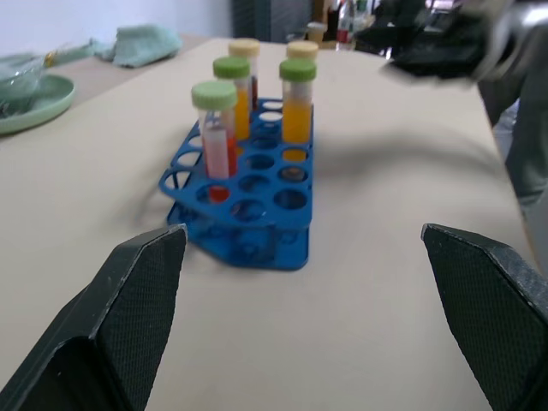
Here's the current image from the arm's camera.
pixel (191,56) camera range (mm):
734
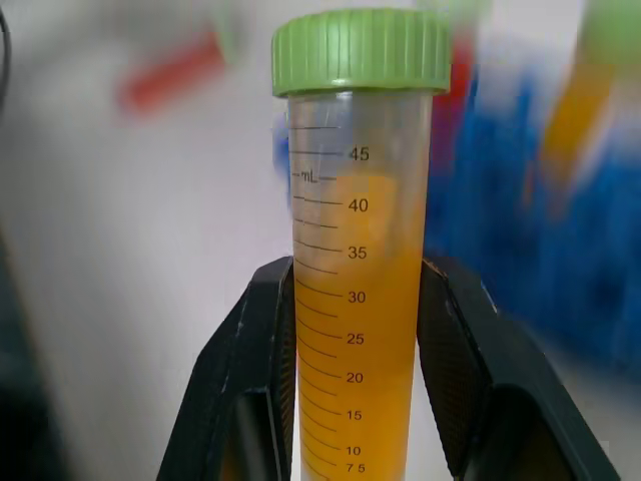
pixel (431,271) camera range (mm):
83
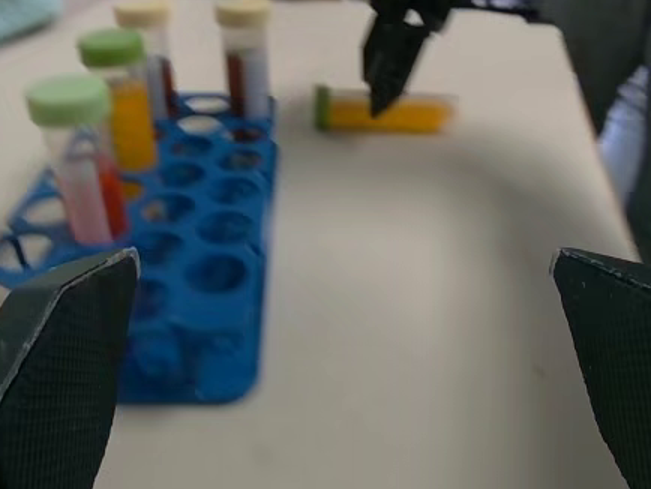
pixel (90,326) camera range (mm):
80
